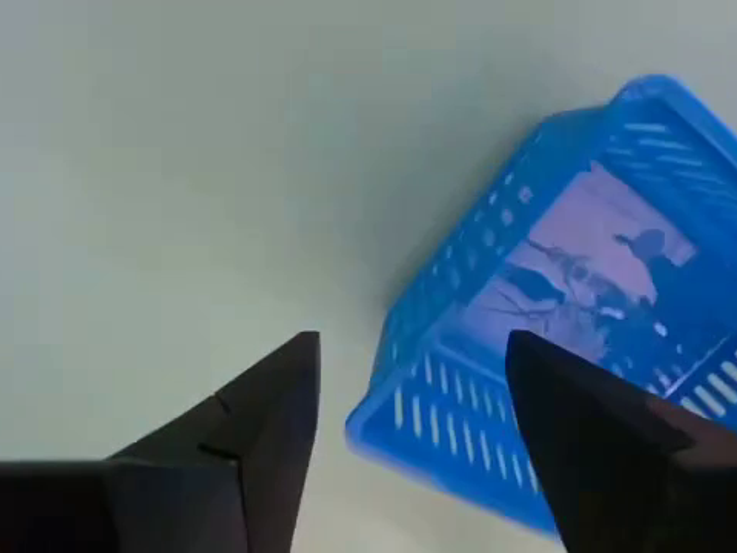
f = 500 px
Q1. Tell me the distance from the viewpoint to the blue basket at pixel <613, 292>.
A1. The estimated depth of the blue basket at pixel <613, 292> from the camera is 0.174 m.

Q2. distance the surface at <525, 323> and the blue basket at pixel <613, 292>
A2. The surface at <525, 323> and the blue basket at pixel <613, 292> are 0.032 m apart.

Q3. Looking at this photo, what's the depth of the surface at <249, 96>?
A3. The surface at <249, 96> sits 0.156 m from the camera.

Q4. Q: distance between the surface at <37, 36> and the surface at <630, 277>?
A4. Measured in 3D, the distance from the surface at <37, 36> to the surface at <630, 277> is 0.206 m.

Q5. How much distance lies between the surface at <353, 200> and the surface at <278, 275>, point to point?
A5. The surface at <353, 200> and the surface at <278, 275> sit about 0.038 m from each other.

